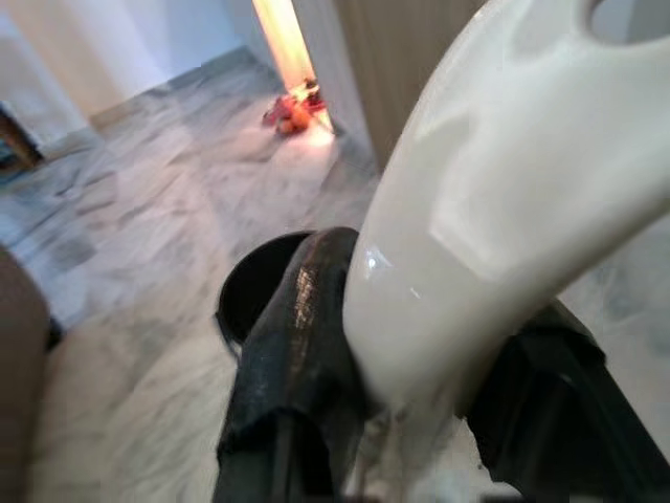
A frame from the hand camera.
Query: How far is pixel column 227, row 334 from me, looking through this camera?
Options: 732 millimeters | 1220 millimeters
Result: 732 millimeters
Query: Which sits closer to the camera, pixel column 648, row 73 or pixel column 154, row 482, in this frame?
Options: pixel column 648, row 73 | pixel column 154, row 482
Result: pixel column 648, row 73
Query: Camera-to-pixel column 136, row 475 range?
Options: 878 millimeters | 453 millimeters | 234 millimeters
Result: 878 millimeters
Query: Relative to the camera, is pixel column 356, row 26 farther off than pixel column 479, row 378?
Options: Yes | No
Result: Yes
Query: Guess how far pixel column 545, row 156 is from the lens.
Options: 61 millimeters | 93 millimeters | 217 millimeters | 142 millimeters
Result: 61 millimeters
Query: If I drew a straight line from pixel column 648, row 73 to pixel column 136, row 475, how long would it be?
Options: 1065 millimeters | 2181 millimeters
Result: 1065 millimeters
